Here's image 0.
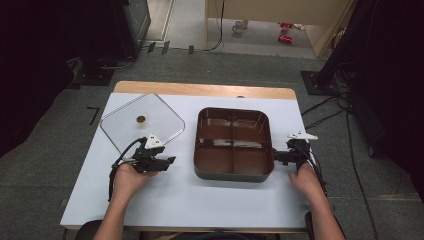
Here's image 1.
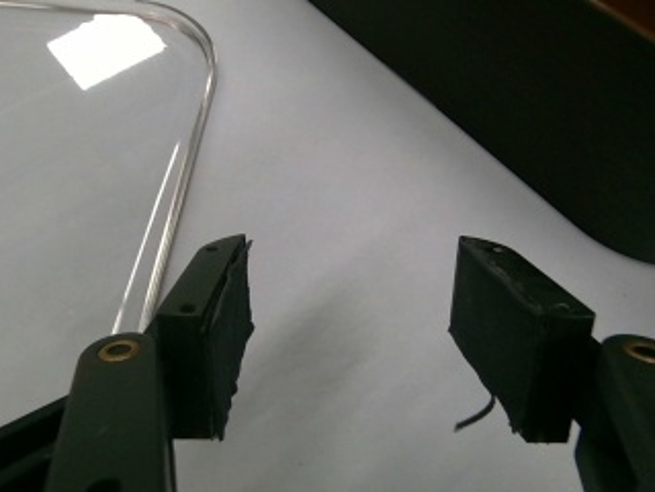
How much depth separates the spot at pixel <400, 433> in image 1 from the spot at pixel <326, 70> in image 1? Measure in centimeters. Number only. 6.2
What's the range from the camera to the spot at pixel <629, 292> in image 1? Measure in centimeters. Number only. 15.3
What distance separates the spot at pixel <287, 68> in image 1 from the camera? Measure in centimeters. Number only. 19.1
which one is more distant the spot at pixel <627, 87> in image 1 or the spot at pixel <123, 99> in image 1 spot at pixel <123, 99> in image 1
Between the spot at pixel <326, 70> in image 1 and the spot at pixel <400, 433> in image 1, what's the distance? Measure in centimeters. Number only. 14.5
